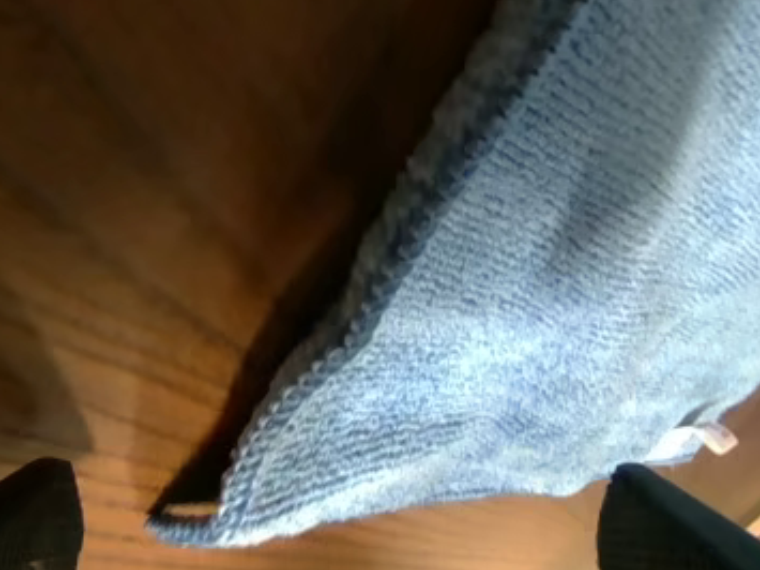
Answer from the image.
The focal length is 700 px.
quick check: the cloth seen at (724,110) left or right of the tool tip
right
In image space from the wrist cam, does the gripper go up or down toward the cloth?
up
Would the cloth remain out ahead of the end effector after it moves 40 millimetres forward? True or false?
true
